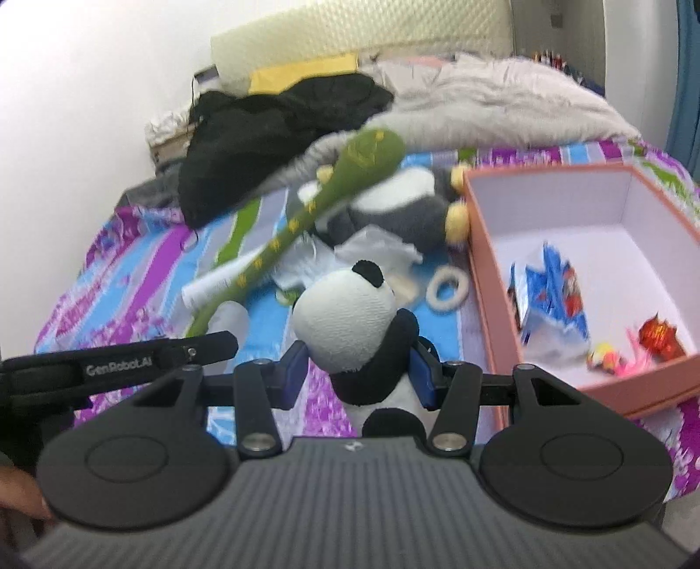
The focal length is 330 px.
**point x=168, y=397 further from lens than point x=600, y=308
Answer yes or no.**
No

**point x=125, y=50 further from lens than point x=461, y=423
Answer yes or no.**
Yes

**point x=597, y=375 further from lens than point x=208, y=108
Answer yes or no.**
No

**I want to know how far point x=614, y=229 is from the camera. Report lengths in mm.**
Roughly 425 millimeters

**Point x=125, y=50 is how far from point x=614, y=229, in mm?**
Roughly 2341 millimeters

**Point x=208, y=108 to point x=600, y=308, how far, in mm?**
Roughly 2016 millimeters

